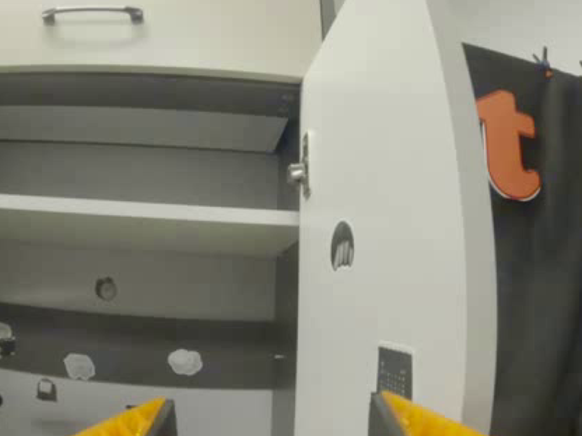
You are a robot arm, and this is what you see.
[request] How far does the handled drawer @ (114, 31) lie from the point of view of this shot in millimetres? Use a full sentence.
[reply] The depth of the handled drawer @ (114, 31) is 414 millimeters.
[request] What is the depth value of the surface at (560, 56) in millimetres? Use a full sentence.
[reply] In this image, the depth of the surface at (560, 56) is roughly 1222 millimeters.
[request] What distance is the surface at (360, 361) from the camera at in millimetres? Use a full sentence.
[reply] The camera sees the surface at (360, 361) at a depth of 232 millimeters.
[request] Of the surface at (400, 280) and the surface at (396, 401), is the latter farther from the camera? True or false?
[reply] False.
